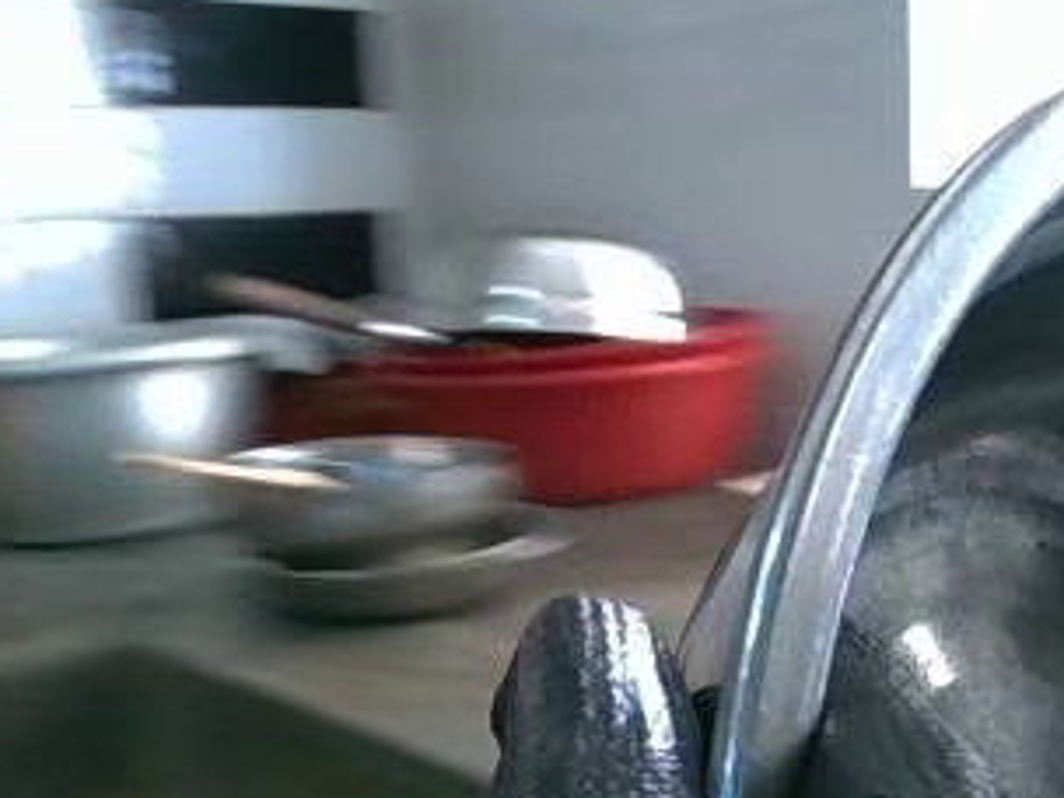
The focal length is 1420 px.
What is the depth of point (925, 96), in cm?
98.6
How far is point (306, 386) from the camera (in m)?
1.020
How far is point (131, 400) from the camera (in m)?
0.872
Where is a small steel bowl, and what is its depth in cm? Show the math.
Pixel: (400, 491)
Edges: (240, 510), (519, 484)
Apparent size = √((519 − 240)² + (510 − 484)²) = 280 px
Physical size ≈ 13.8 cm
Distance from the camera = focal length × physical size / apparent size = 1420 × 13.8 / 280 = 70.0 cm
